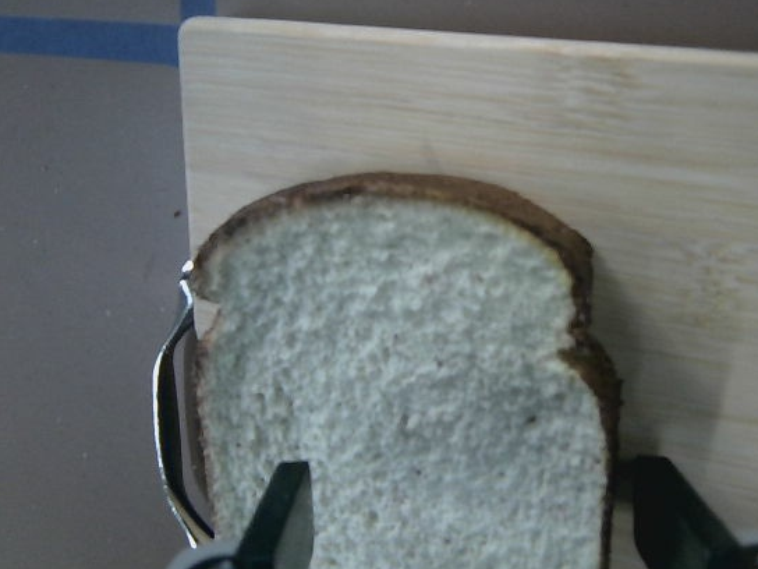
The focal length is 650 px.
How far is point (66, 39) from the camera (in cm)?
17.4
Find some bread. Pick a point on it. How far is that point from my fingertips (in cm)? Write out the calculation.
Where the fingertips would meet: pixel (469, 483), depth ≈ 16.0 cm
Bread: pixel (399, 340), depth ≈ 14.1 cm
Ahead = object depth - fingertip depth = 14.1 - 16.0 = -1.9 cm
Right of the fingertips ≈ -1.7 cm
Down from the fingertips ≈ -3.8 cm
Total distance = √(ahead² + right² + down²) = √((-1.9)² + (-1.7)² + (-3.8)²) = 4.6 cm
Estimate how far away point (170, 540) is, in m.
0.223
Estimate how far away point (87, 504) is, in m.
0.231
